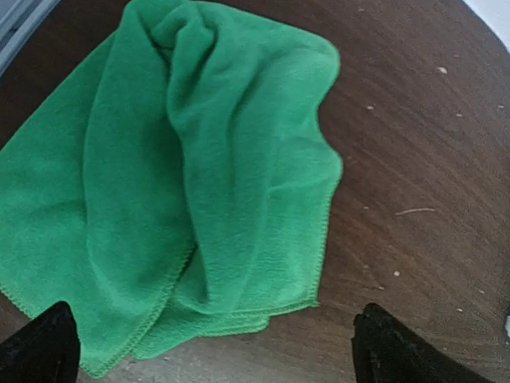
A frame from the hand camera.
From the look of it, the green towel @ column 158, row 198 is 20.7 centimeters from the camera.
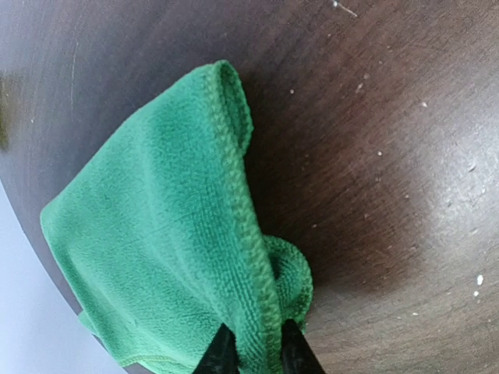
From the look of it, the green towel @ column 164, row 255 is 10.4 centimeters from the camera.
